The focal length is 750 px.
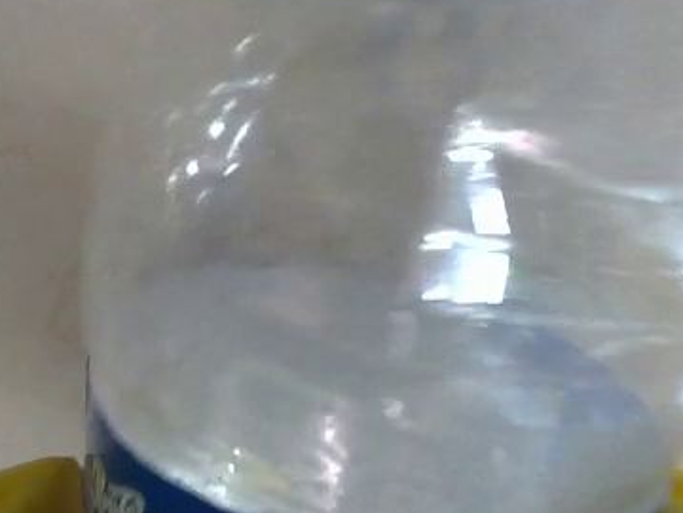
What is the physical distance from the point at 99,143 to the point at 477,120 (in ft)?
0.16

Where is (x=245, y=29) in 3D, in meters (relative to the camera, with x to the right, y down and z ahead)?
(-0.012, -0.028, 0.091)

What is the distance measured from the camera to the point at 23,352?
114 millimetres

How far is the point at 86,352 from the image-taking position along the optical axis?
113 mm

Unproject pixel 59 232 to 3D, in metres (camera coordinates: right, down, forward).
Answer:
(-0.040, -0.003, 0.105)

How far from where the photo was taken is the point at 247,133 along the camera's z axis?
0.307ft

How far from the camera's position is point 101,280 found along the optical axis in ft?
0.34

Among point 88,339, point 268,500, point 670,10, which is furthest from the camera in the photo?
point 88,339

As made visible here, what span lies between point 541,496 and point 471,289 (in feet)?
0.10

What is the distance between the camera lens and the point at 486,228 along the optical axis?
0.09m

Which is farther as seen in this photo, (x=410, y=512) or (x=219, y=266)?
(x=219, y=266)

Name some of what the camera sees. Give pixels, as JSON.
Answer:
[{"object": "blue-capped bottle", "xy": [416, 333]}]

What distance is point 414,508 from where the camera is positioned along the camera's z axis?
0.217 ft

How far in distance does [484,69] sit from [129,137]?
47 millimetres

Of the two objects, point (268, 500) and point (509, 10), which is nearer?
point (268, 500)

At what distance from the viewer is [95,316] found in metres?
0.11

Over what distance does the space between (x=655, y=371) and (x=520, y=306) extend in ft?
0.08

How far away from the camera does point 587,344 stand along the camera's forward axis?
98mm
